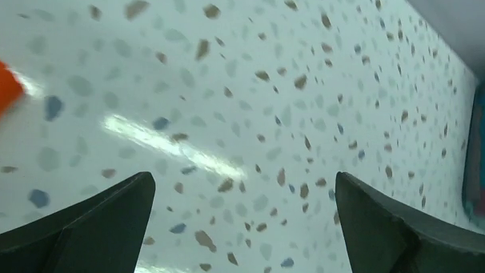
Projected onto the approach axis, the distance from the fingertips to the orange cloth at (10, 89) comes to 3.6 in.
The orange cloth at (10, 89) lies to the gripper's left.
